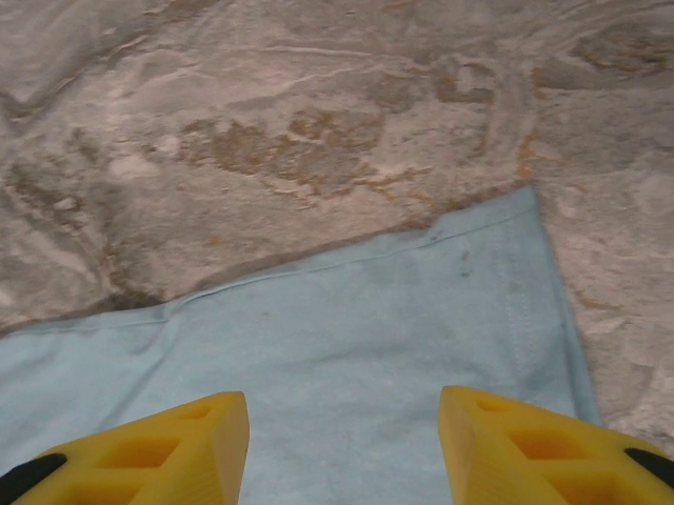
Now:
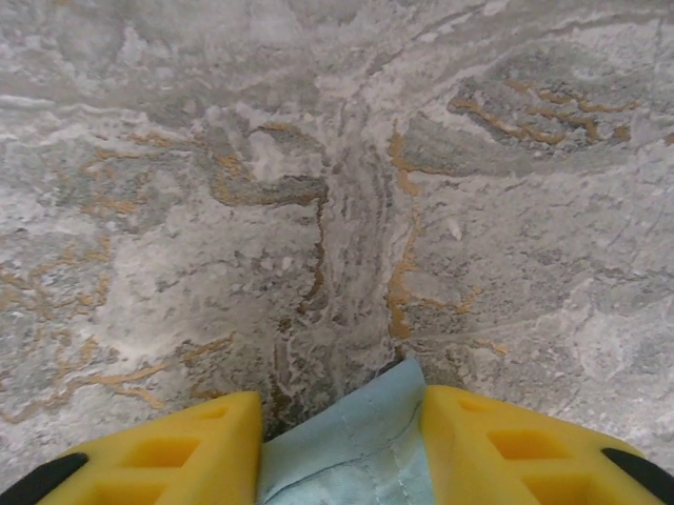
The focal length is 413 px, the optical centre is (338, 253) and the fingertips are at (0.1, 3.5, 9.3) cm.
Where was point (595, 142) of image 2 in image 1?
[663, 70]
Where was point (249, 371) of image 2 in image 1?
[438, 186]
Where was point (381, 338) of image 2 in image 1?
[512, 175]
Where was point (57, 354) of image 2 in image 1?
[350, 168]
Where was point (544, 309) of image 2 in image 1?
[616, 168]
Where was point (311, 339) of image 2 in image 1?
[473, 172]
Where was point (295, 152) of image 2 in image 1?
[480, 76]
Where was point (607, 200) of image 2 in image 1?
[667, 105]
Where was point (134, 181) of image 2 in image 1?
[400, 89]
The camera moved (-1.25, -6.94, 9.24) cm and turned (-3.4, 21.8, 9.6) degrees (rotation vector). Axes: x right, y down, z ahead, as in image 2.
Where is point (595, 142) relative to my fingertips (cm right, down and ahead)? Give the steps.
In image 1: (663, 70)
Lens distortion: small
Without the rotation = (663, 70) rotated by (3.4, -21.8, -9.6) degrees = (436, 42)
Disparity in x = 436 - 595 = -159 px
Pixels from centre = 436 - 338 = 98 px
Depth = (focal length * move right - pixels from centre * move ahead) / disparity = (413 * (-1.25) - 98 * 9.24) / (-159) = (-516.25 - 905.52) / (-159) = -1421.77 / (-159) = 8.9 cm
Right of the camera = (x - centre x) * depth / focal length = (595 - 338) * 8.9 / 413 = 5.5 cm
Down from the camera = (y - centre y) * depth / focal length = (142 - 253) * 8.9 / 413 = -2.4 cm
Offset = (right, down, depth) - fingertips = (5.5, -2.4, 8.9) - (0.1, 3.5, 9.3) = (5.4, -5.9, -0.4) cm
Would the fingertips close on that exact spot? no
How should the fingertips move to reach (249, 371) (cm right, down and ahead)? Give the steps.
In image 1: (438, 186)
Lens distortion: small
Without the rotation = (438, 186) rotated by (3.4, -21.8, -9.6) degrees = (265, 159)
Disparity in y = 159 - 371 = -212 px
Pixels from centre = 159 - 253 = -94 px
Depth = (focal length * move down - pixels from centre * move ahead) / disparity = (413 * (-6.94) - (-94) * 9.24) / (-212) = (-2866.22 - (-868.56)) / (-212) = -1997.66 / (-212) = 9.4 cm
Right of the camera = (x - centre x) * depth / focal length = (249 - 338) * 9.4 / 413 = -2.0 cm
Down from the camera = (y - centre y) * depth / focal length = (371 - 253) * 9.4 / 413 = 2.7 cm
Offset = (right, down, depth) - fingertips = (-2.0, 2.7, 9.4) - (0.1, 3.5, 9.3) = (-2.1, -0.8, 0.1) cm
Would the fingertips close on that exact spot? maybe
